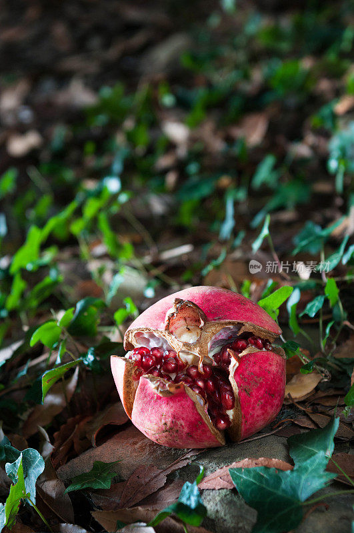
Query: From the camera, how far is the green leaf near column 185, row 506?
Result: Around 30.2 cm
Query: Before I do anything, I need to know how wide the pomegranate near column 201, row 369 is.
Result: Around 8.7 cm
